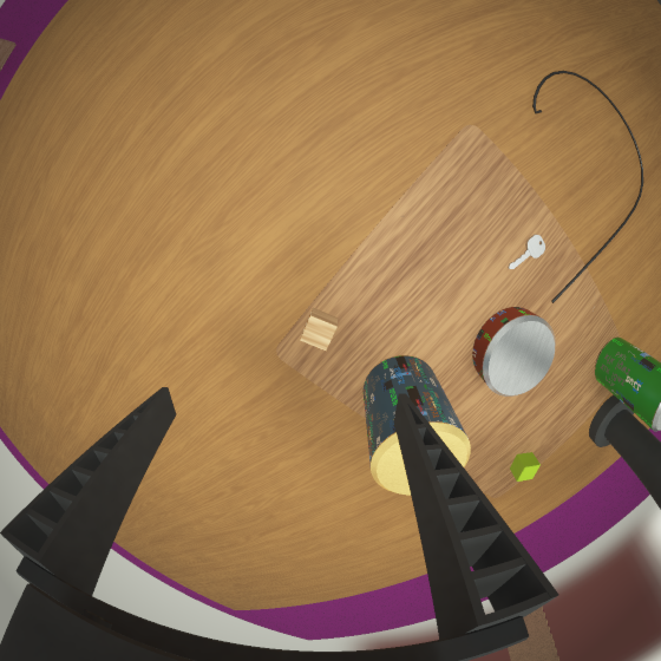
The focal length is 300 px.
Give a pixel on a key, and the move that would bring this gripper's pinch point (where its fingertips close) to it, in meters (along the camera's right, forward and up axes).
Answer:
(530, 250), offset (0.207, 0.129, 0.103)

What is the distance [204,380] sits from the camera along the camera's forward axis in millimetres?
302

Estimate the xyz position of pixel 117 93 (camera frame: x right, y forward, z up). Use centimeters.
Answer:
(-22.5, 19.0, 25.0)

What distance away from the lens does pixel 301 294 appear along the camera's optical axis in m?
0.265

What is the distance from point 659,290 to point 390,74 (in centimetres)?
44.1

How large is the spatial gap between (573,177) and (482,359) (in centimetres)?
21.5

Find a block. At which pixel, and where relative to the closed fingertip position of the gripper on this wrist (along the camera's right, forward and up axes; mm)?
(319, 329), offset (10, 144, 29)

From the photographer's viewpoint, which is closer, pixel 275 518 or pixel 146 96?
pixel 146 96

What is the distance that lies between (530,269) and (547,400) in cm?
16.9

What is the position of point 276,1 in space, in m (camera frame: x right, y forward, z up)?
(-0.051, 0.159, 0.313)

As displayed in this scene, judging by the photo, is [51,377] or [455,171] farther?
[51,377]

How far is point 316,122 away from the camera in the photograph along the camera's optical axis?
0.210 metres

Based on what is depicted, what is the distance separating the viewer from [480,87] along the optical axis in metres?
0.186

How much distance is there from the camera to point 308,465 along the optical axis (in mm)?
339

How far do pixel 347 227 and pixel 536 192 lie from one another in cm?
18.6

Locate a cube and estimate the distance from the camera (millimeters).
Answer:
(524, 466), 302 millimeters

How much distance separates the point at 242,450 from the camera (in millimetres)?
335

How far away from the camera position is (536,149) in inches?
7.96

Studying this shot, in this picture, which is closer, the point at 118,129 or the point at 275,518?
the point at 118,129

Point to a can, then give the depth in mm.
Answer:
(383, 413), 212 mm

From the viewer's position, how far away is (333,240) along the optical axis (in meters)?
0.247
